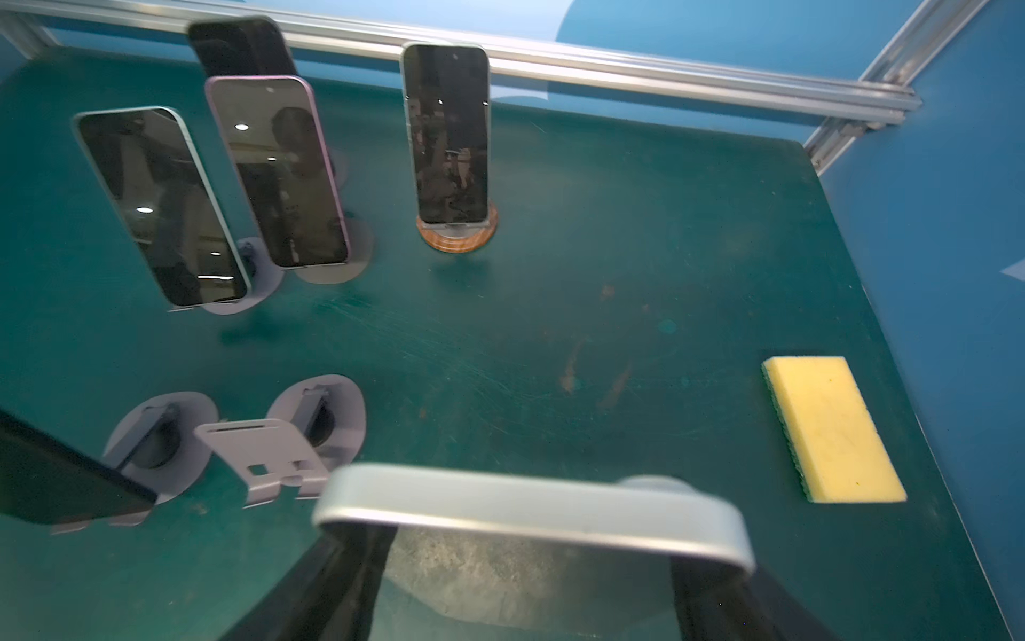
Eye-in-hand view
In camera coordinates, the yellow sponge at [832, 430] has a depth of 31 cm.
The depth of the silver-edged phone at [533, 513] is 5 cm.
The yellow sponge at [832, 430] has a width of 8 cm.
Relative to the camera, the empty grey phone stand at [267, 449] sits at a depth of 24 cm.
